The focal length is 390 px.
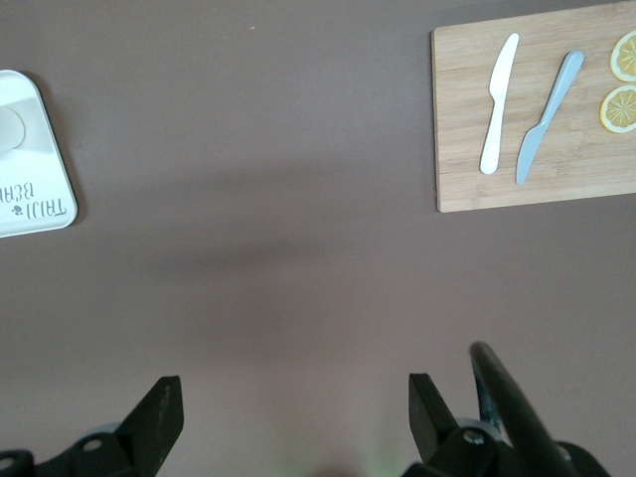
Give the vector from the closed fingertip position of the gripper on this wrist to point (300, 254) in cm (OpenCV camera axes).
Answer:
(-1.9, -3.8, 41.5)

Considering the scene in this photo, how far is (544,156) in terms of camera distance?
52.1 centimetres

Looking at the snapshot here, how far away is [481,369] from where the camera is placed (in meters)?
0.14

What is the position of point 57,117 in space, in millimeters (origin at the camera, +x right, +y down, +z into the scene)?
(-369, -172, 534)

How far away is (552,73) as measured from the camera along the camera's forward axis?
492 millimetres

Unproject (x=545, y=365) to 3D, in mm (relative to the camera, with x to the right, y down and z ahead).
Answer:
(364, 203, 617)

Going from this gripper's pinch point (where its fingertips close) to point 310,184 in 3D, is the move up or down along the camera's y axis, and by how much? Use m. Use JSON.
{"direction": "up", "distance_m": 0.139}

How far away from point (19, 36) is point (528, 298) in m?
0.81

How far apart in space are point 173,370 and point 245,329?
0.15 m

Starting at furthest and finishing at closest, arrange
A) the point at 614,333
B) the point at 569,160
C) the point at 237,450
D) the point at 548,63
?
1. the point at 237,450
2. the point at 614,333
3. the point at 569,160
4. the point at 548,63

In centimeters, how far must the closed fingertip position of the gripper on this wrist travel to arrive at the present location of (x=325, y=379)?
50.3

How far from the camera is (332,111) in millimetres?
522

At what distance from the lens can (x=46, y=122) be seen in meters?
0.53

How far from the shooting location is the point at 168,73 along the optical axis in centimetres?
51.5

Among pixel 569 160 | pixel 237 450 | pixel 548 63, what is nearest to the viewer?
pixel 548 63

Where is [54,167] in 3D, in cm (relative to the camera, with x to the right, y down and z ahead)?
(-38.4, -10.5, 55.0)

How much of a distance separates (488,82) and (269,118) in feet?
0.96

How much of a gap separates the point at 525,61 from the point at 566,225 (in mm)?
238

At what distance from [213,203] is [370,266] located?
25.1 centimetres

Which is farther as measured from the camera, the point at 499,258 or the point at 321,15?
the point at 499,258

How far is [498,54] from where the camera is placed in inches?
19.21

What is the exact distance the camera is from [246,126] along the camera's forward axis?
53.1 centimetres

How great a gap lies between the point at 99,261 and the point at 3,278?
0.16 meters

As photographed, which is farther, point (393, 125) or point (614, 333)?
point (614, 333)

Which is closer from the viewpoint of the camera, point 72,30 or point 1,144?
point 72,30

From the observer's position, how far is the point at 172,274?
59.4 centimetres

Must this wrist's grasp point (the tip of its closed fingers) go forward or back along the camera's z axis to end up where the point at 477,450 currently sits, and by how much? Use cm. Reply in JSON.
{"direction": "back", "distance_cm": 6.6}
